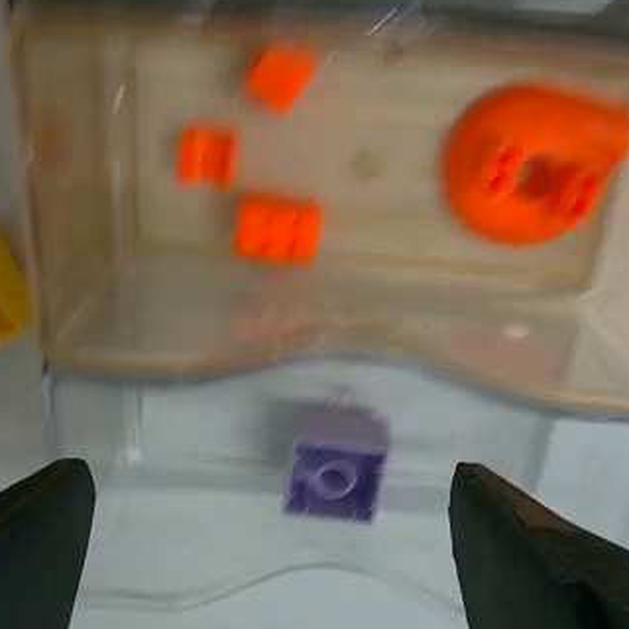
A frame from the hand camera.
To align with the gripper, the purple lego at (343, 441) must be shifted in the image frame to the left.
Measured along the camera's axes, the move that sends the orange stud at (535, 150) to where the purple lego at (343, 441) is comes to 5.1 cm left, 8.2 cm down and 3.6 cm forward.
